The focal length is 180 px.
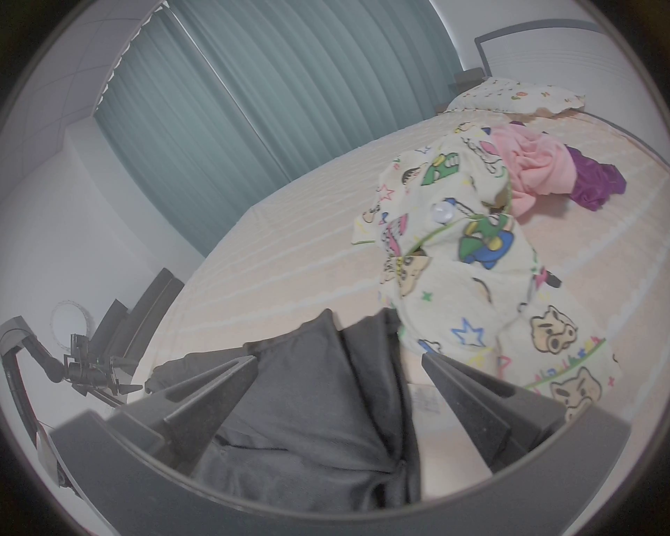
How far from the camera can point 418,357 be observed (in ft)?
0.445

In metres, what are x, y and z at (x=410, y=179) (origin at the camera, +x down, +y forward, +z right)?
(-0.118, 0.216, 0.101)

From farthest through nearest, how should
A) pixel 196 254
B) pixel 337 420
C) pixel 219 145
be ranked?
pixel 196 254 > pixel 219 145 > pixel 337 420

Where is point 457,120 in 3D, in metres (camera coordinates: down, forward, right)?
(-0.665, 0.570, 0.550)

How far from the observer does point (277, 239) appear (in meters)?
0.477

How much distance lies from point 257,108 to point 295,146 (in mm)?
451

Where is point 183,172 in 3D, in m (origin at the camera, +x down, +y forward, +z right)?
(-1.005, 1.403, -1.582)

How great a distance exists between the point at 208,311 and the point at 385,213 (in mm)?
458

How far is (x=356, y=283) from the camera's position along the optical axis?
0.228m

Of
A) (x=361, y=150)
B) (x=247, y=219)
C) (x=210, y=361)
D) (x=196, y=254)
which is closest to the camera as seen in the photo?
(x=210, y=361)

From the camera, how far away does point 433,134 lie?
20.92 inches

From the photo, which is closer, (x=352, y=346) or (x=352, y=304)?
(x=352, y=346)

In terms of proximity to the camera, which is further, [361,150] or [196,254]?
[196,254]

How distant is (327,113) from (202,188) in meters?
1.447

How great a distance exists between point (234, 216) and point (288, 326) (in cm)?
196.7

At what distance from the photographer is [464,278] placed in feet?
0.320

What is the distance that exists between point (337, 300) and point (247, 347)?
14.8 cm

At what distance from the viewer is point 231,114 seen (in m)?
1.077

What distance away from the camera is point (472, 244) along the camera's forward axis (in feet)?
0.336

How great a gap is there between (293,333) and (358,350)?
0.298 feet

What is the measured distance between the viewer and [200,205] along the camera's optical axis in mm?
1683

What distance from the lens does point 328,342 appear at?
0.183 metres

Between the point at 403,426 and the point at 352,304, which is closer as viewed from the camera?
the point at 403,426
